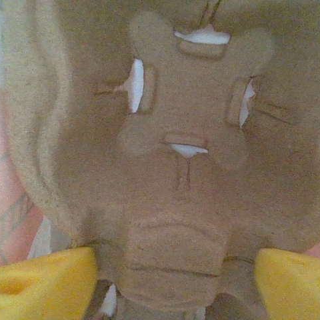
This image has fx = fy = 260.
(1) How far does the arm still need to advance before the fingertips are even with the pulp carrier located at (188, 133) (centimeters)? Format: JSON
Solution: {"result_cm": 3.5}
